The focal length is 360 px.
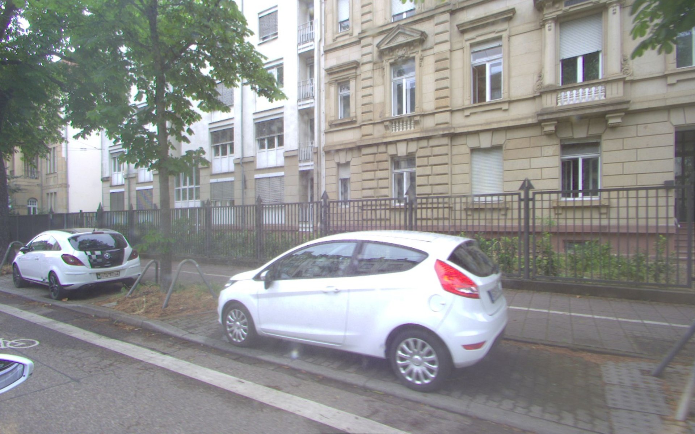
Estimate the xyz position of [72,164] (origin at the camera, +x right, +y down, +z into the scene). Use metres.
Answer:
(-25.49, -5.29, 32.86)

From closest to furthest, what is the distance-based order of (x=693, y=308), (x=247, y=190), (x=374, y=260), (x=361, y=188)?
(x=374, y=260), (x=693, y=308), (x=361, y=188), (x=247, y=190)

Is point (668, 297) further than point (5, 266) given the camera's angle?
No

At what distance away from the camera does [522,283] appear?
722cm

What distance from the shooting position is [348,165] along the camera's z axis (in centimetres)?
1670

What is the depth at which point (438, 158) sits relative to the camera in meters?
14.0

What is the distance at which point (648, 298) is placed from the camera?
244 inches

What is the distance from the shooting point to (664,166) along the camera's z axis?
10.6 metres

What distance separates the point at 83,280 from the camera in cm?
771

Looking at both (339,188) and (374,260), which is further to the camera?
(339,188)

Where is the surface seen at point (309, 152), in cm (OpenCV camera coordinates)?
(-191, -343, 1769)

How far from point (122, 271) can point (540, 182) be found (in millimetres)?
12860

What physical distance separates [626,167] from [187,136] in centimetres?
1257

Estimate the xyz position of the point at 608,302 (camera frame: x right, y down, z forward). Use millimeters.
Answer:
(4614, 1344, 6294)

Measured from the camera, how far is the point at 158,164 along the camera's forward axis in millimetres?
6929

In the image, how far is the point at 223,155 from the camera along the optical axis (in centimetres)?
2207

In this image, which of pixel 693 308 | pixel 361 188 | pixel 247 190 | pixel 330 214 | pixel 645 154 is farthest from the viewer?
pixel 247 190

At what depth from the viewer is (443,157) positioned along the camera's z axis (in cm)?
1389

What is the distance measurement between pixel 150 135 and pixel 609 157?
42.6 ft

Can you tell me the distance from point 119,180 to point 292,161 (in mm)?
17505

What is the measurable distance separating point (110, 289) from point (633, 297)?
1111 centimetres

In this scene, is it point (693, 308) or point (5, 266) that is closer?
point (693, 308)

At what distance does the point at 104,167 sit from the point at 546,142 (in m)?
30.7
